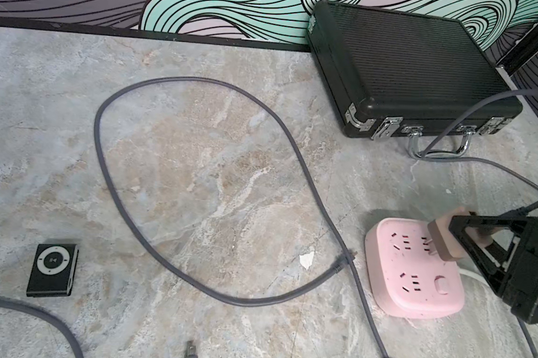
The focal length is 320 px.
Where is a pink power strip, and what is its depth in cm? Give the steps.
Pixel: (416, 283)
Endpoints: (368, 275), (451, 261)
Apparent size = √((451 − 368)² + (275 − 261)²) = 84 px
Real size ≈ 9.4 cm
Distance from the camera = focal length × real size / apparent size = 320 × 9.4 / 84 = 35.8 cm
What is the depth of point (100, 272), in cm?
28.1
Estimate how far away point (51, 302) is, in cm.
26.1
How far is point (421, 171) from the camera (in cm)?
45.2
